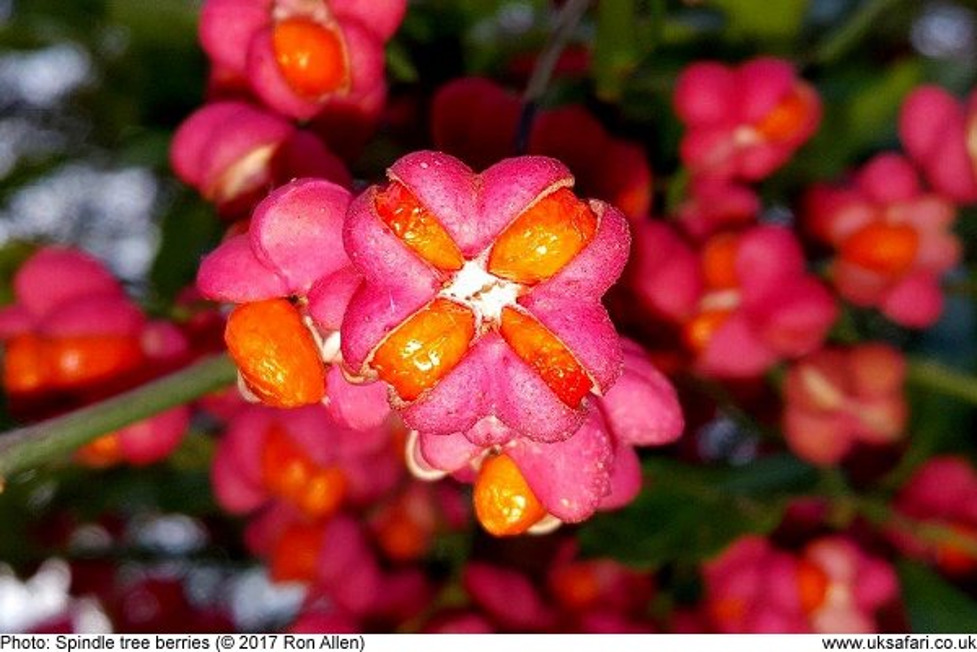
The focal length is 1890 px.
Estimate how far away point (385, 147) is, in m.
0.138
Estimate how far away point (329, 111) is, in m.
0.128
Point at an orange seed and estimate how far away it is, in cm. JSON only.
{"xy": [543, 238], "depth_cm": 9.9}
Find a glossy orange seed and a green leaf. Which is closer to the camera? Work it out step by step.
Glossy orange seed: pixel (276, 354), depth ≈ 10.4 cm
Green leaf: pixel (696, 511), depth ≈ 15.8 cm
Compare the depths: 10.4 < 15.8
Closer to the camera: glossy orange seed
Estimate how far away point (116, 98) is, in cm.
20.4
